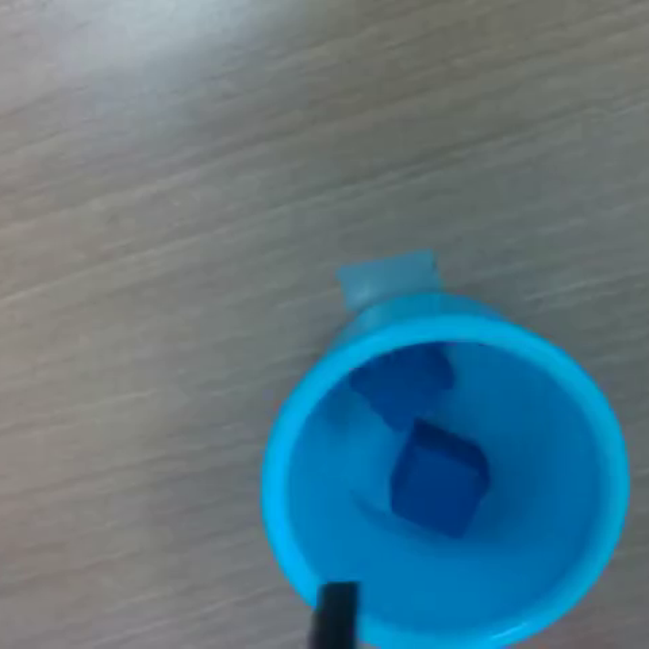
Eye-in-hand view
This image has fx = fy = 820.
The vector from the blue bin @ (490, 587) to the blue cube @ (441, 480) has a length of 4 cm.
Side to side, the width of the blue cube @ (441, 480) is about 3 cm.
